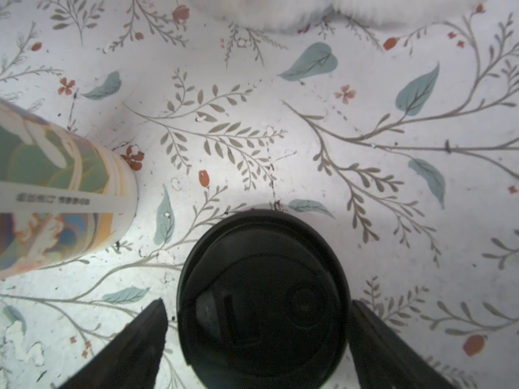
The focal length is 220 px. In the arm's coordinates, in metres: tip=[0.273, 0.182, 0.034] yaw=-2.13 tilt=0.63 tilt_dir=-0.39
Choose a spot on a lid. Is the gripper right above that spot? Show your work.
Lid: pixel (263, 269)
Where the gripper would land: (259, 311)
Error right in the picture ≈ 0.002 m
Error up in the picture ≈ 0.018 m
Picture right, in the arm's axes = (cos(yaw), sin(yaw)) = (cos(-2.13), sin(-2.13)) = (-0.531, -0.848)
Picture up, in the arm's axes = (-sin(yaw), cos(yaw)) = (0.848, -0.531)
Move = error right · picture right + error up · picture up = 0.002 · (-0.531, -0.848) + 0.018 · (0.848, -0.531) = (0.014, -0.011) m
New position = tip + move = (0.273, 0.182) + (0.014, -0.011) = (0.287, 0.171) m
Length of the move = √(0.014² + (-0.011)²) = 0.018 m
Lined up (within 0.02 m)? 0.018 < 0.02, so yes
